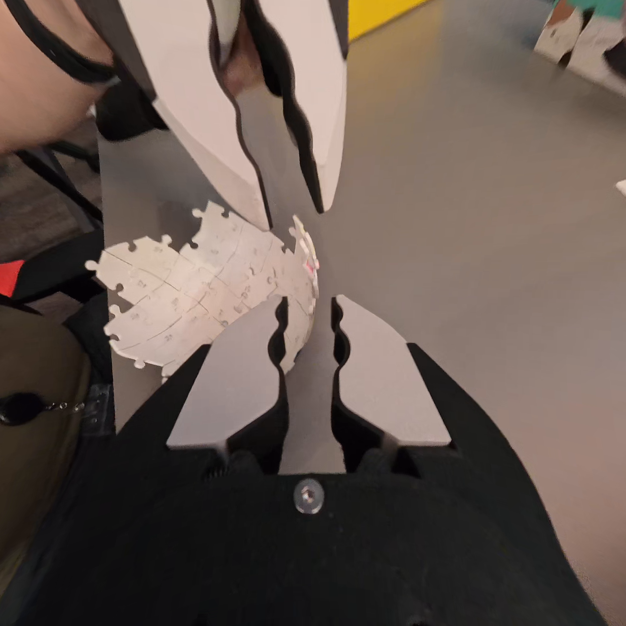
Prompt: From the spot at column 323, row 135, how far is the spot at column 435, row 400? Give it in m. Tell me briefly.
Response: Close to 0.106 meters.

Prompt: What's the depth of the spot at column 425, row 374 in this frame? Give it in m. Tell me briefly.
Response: Maybe 0.082 meters.

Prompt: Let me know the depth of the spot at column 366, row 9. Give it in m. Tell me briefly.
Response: Roughly 0.326 meters from the viewpoint.

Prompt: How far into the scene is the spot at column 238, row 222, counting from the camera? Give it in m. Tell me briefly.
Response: About 0.186 meters from the camera.

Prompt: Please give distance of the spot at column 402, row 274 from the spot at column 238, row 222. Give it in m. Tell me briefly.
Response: Around 0.128 meters.

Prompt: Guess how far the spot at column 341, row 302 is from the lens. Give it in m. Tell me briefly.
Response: 0.120 meters or so.

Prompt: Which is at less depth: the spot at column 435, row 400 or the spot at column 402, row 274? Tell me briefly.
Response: The spot at column 435, row 400 is nearer the lens.

